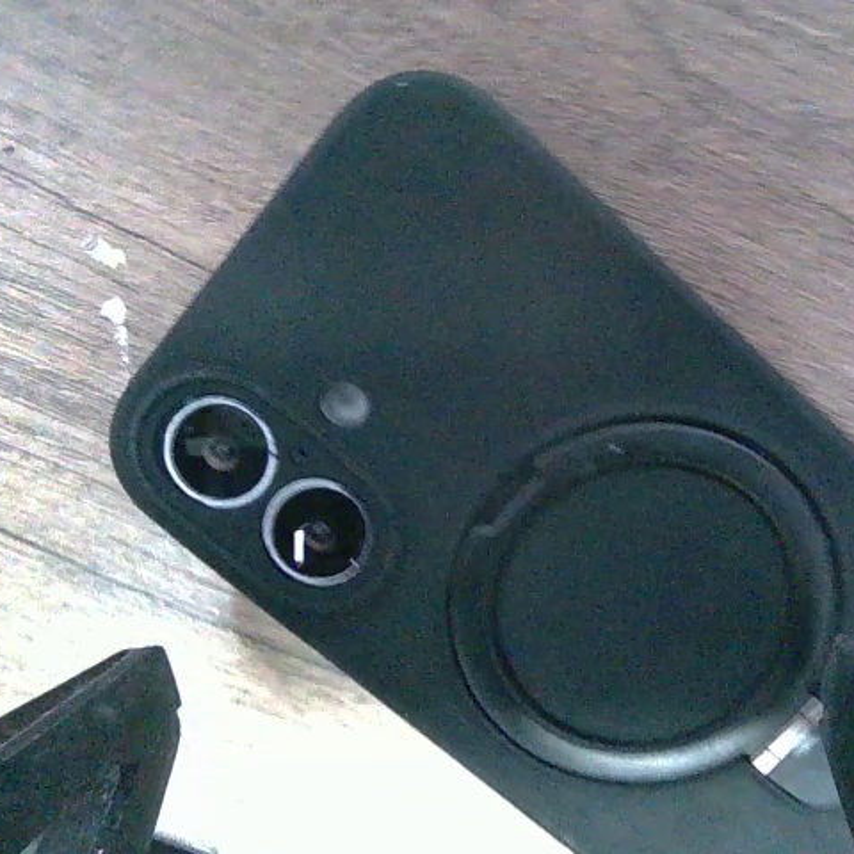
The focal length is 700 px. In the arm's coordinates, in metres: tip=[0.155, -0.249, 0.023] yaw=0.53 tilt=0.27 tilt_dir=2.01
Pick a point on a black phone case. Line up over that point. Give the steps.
Black phone case: at (630, 538)
Where the gripper would land: (495, 660)
Gap right in the picture ~ 0.019 m
Gap up in the picture ~ 0.019 m
Picture right, in the arm's axes = (cos(yaw), sin(yaw)) = (cos(0.53), sin(0.53)) = (0.863, 0.506)
Picture up, in the arm's axes = (-sin(yaw), cos(yaw)) = (-0.506, 0.863)
Move = gap right * picture right + gap up * picture up = 0.019 * (0.863, 0.506) + 0.019 * (-0.506, 0.863) = (0.007, 0.026) m
New position = tip + move = (0.155, -0.249) + (0.007, 0.026) = (0.162, -0.223) m
Distance to move = sqrt(0.007**2 + 0.026**2) = 0.027 m
Already lined up (within 0.02 m)? 0.027 >= 0.02, so no
